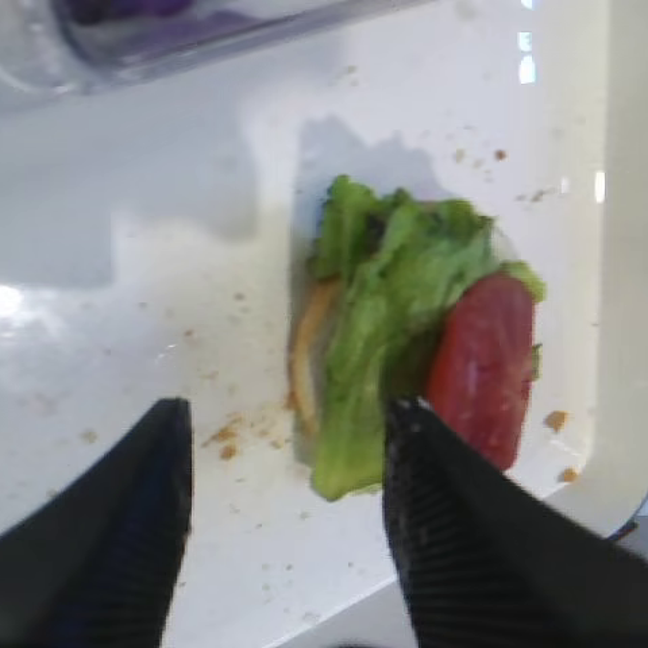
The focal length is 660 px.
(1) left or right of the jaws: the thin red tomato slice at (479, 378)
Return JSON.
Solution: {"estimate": "right"}
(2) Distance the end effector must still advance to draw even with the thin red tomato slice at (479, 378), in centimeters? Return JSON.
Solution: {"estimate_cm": 5.3}
